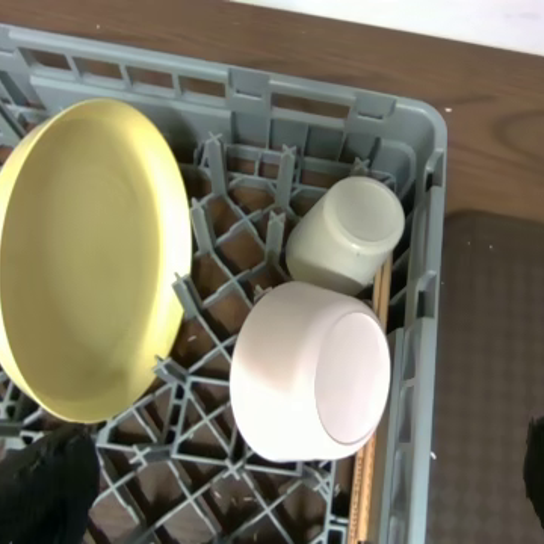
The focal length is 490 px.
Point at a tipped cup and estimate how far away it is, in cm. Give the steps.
Pixel: (310, 370)
Edges: (310, 284), (310, 460)
Apparent size = 460 − 284 = 176 px
Actual size ≈ 10.6 cm
Depth = focal length × actual size ÷ apparent size = 490 × 10.6 ÷ 176 = 29.5 cm
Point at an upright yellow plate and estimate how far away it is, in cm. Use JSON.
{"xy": [85, 259], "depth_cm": 29.2}
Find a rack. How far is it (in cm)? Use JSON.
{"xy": [425, 166], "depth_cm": 36.3}
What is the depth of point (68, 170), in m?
0.267
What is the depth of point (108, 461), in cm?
34.7
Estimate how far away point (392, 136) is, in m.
0.392
